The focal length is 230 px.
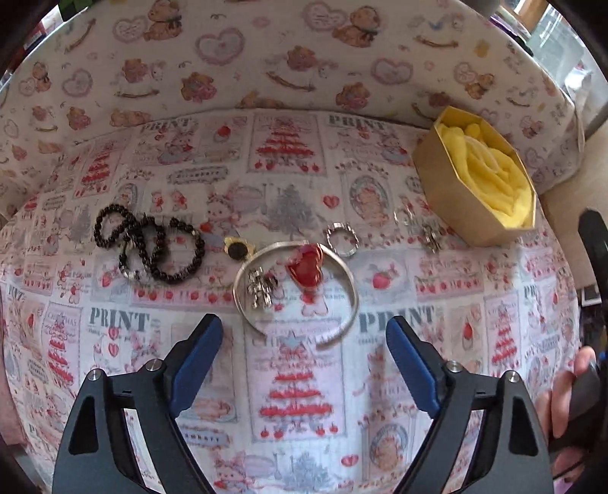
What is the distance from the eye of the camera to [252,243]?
0.135m

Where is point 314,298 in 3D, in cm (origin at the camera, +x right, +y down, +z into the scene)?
(0.7, 2.5, 13.0)

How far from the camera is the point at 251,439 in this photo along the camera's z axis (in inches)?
3.90

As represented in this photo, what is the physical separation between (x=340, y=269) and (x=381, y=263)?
2.7 centimetres

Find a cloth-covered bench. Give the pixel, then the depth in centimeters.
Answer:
(475,300), 13.9 centimeters

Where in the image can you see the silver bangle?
(352,281)

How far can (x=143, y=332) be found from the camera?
0.107 meters

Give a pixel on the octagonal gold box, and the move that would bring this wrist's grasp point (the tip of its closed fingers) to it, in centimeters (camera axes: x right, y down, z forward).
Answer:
[452, 198], offset (10.5, -7.4, 0.5)

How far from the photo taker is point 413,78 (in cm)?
13.8

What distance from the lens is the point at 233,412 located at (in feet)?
0.340

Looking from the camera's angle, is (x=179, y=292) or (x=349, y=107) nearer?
(x=179, y=292)

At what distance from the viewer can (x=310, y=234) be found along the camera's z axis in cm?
14.1

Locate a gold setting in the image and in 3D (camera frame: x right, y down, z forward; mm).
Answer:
(236, 249), at (-38, -3, 132)

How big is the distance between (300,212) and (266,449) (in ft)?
0.483

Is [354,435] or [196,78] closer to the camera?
[354,435]

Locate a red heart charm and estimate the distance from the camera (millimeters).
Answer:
[306,266], 133 millimeters

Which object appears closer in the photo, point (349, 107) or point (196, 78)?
point (196, 78)

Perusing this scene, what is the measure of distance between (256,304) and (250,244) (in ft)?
0.116

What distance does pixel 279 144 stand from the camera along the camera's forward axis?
0.521 feet

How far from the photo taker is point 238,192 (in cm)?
14.3

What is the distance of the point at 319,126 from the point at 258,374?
18.5 cm

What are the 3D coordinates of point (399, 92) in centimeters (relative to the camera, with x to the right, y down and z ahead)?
(8.6, -14.3, 15.7)

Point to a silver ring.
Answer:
(342, 239)
